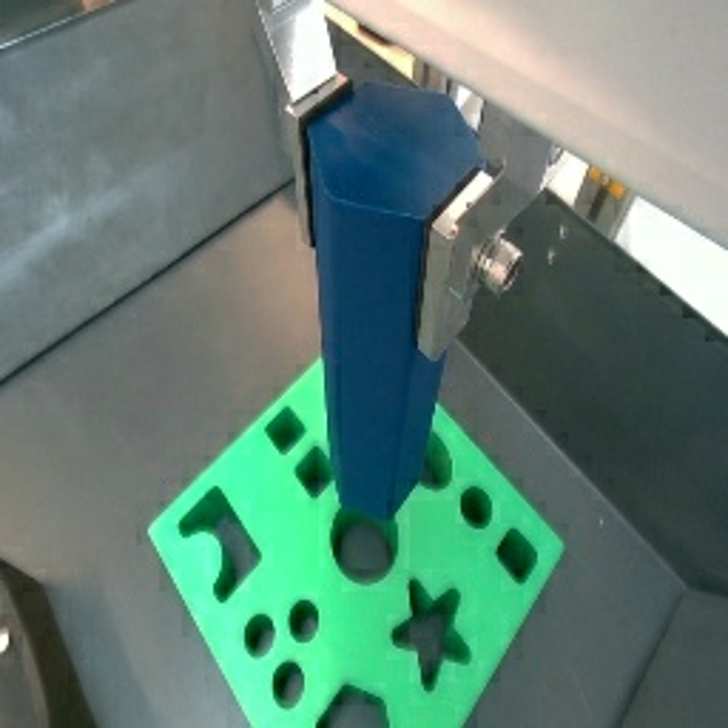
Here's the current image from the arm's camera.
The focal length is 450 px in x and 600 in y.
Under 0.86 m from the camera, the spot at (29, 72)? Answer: Yes
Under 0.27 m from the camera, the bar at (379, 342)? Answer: Yes
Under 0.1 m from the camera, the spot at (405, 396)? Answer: No
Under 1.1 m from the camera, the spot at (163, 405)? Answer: Yes
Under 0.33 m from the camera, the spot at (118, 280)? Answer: No
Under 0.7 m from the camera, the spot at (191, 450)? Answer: Yes
